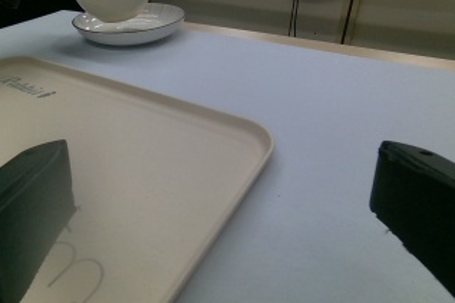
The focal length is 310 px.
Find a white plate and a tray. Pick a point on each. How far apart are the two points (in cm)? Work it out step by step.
White plate: pixel (112, 35), depth ≈ 43.5 cm
Tray: pixel (170, 155), depth ≈ 24.8 cm
Gap in the image plane ≈ 18.0 cm
Depth gap = 43.5 − 24.8 = 18.7 cm
Distance = √(gap in the image plane² + depth gap²) = √(18.0² + 18.7²) = 26.0 cm
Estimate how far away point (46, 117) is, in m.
0.303
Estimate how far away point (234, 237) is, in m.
0.188
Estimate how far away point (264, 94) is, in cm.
33.1
